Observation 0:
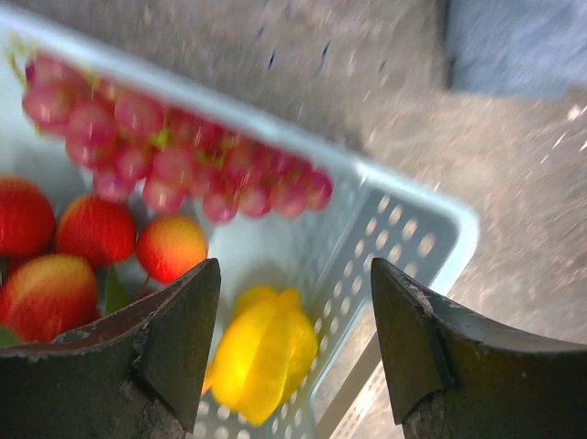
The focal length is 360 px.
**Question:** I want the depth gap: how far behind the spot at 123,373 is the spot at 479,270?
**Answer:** 18.3 centimetres

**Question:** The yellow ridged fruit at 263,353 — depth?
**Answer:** 19.1 centimetres

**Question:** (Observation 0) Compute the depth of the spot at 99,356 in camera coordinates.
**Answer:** 5.9 centimetres

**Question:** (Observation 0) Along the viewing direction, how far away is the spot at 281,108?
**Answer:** 18.8 centimetres

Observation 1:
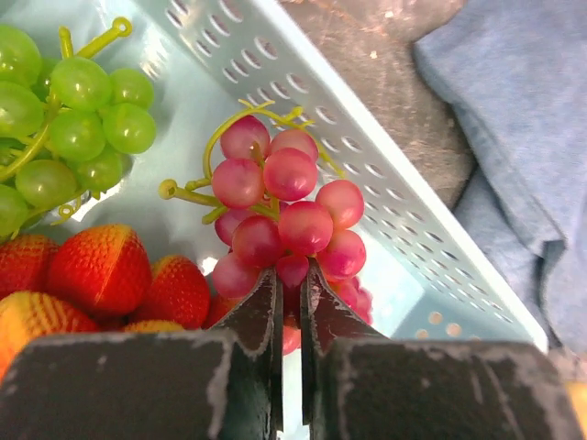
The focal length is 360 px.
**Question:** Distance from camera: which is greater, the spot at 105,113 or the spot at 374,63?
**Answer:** The spot at 374,63

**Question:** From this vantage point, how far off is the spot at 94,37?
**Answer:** 14.9 centimetres

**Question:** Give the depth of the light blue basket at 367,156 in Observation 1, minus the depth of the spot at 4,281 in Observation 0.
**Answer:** -2.6 centimetres

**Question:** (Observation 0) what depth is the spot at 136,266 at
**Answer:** 19.7 centimetres

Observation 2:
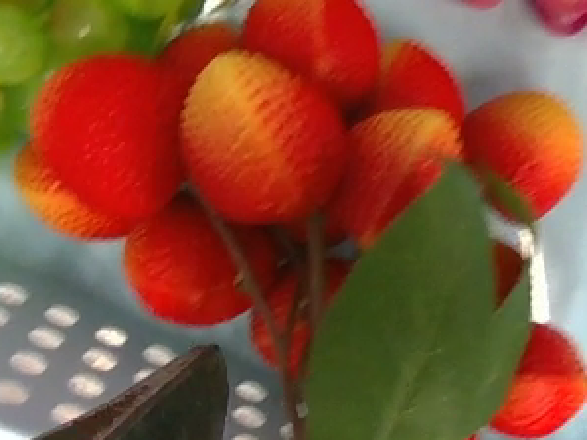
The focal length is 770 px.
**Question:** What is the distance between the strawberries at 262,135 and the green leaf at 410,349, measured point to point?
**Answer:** 5.3 centimetres

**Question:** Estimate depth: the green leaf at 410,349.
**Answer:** 15.3 centimetres

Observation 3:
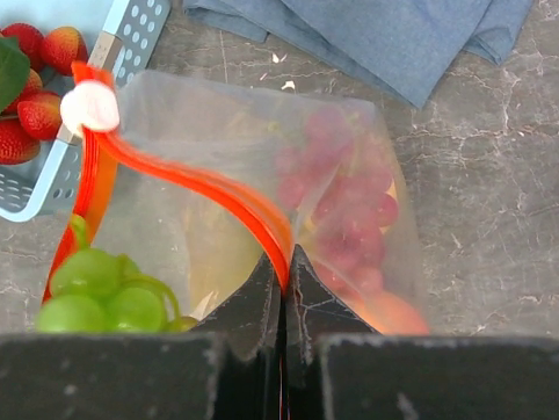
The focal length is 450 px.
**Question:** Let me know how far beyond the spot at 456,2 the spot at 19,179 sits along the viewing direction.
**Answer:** 6.6 centimetres

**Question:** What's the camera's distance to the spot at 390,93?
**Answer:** 35.1 centimetres

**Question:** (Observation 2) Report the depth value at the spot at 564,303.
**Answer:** 25.9 centimetres

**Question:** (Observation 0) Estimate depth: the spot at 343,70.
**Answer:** 18.4 centimetres

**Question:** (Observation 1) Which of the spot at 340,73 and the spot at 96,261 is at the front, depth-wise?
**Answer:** The spot at 96,261

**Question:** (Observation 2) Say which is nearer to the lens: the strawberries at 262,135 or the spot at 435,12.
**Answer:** The strawberries at 262,135

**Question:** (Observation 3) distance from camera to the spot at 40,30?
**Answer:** 39.7 centimetres

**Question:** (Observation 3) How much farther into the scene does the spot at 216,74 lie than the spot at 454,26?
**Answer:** 5.0 centimetres

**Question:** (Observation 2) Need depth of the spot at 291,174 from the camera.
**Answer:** 16.2 centimetres

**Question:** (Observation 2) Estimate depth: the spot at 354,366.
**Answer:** 15.5 centimetres

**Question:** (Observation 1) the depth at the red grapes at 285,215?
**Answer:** 11.8 centimetres

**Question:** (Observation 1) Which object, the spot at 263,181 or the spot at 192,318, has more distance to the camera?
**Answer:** The spot at 192,318

